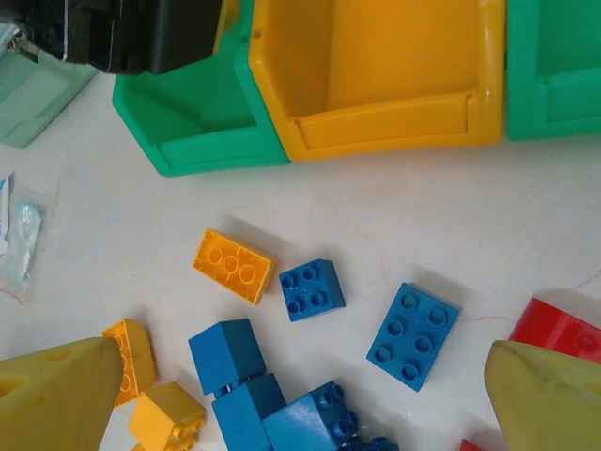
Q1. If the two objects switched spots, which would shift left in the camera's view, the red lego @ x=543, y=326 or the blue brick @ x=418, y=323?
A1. the red lego

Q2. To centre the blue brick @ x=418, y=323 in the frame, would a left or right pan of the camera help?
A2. right

